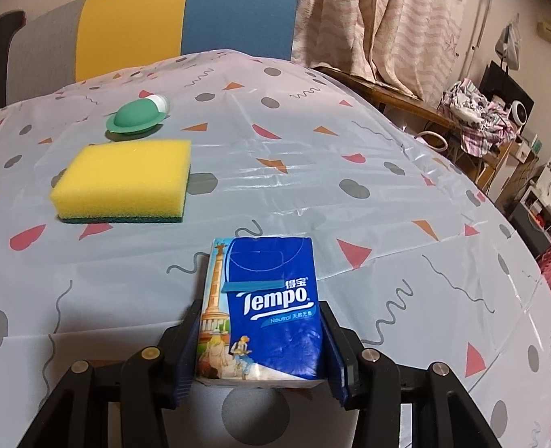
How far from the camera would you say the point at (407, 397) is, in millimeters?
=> 61
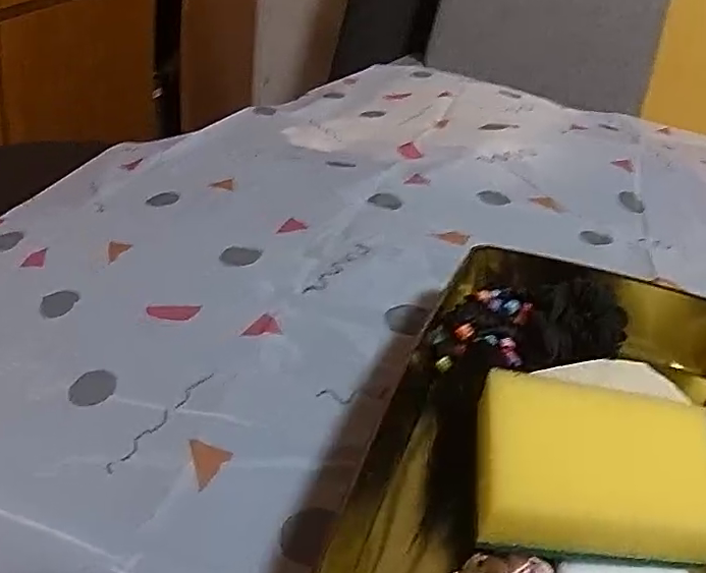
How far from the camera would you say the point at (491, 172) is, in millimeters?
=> 596
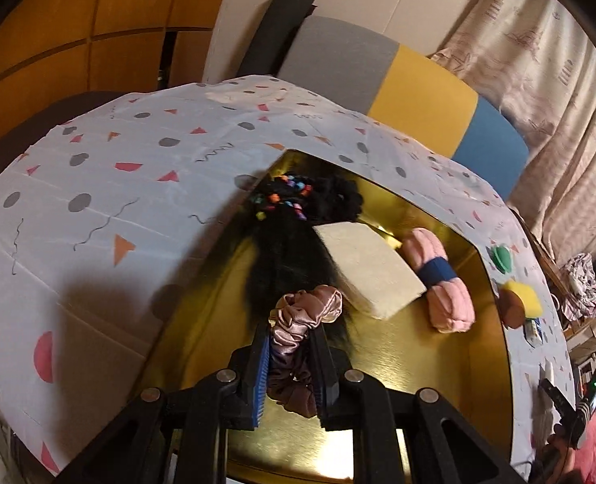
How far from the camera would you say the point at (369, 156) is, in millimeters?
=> 487
